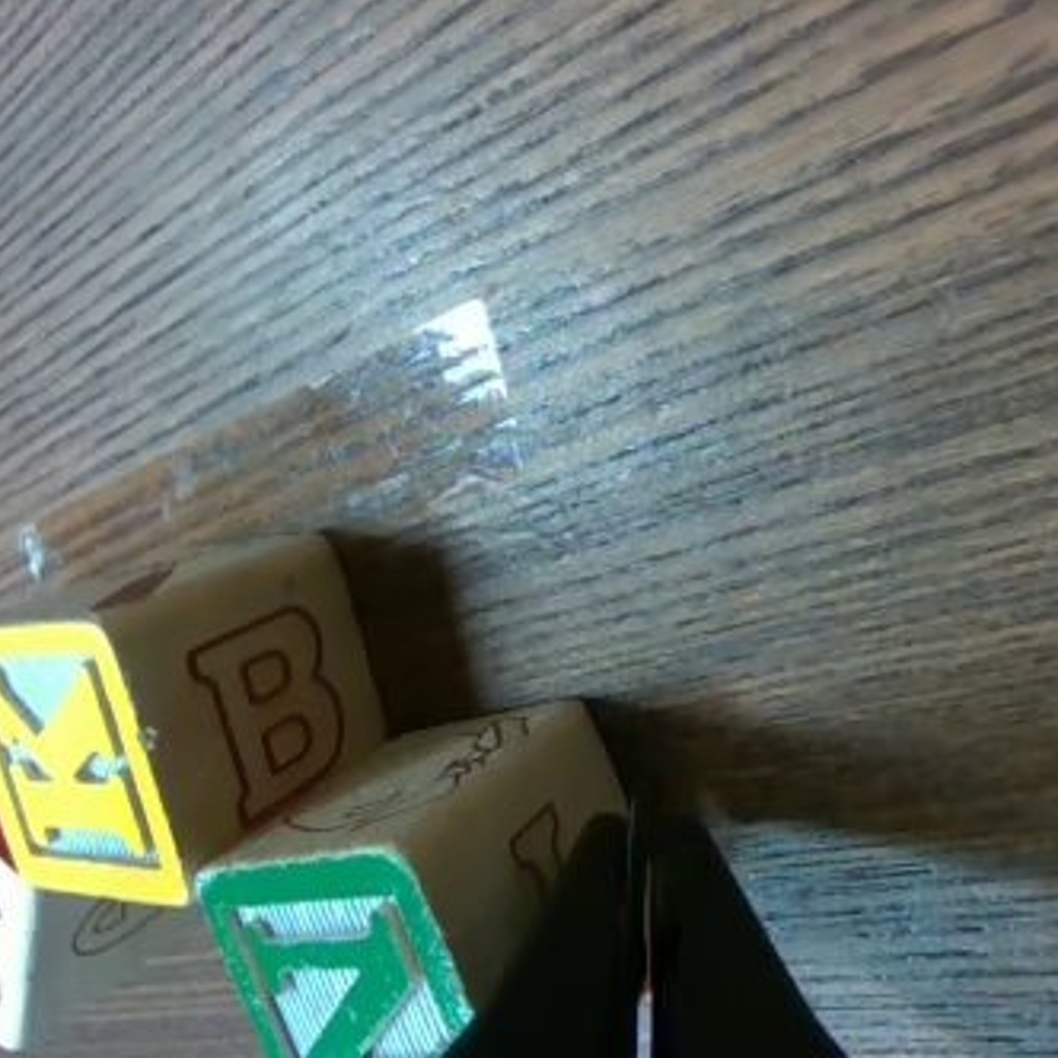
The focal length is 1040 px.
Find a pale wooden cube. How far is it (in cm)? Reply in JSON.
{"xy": [377, 900], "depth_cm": 8.7}
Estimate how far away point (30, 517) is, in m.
0.147
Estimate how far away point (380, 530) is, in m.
0.117
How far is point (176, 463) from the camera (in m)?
0.130
